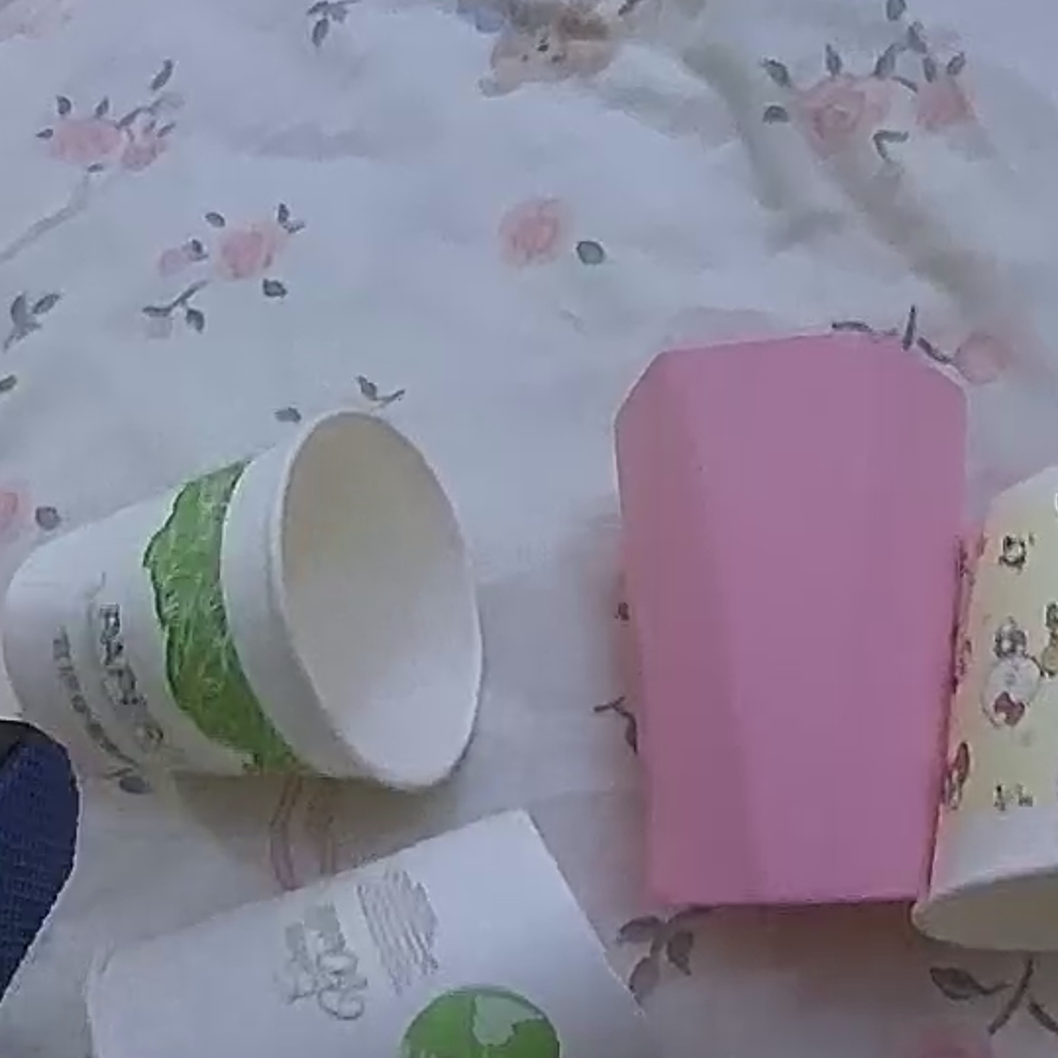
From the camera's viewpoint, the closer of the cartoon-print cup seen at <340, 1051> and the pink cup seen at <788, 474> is the cartoon-print cup.
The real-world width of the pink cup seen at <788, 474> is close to six centimetres.
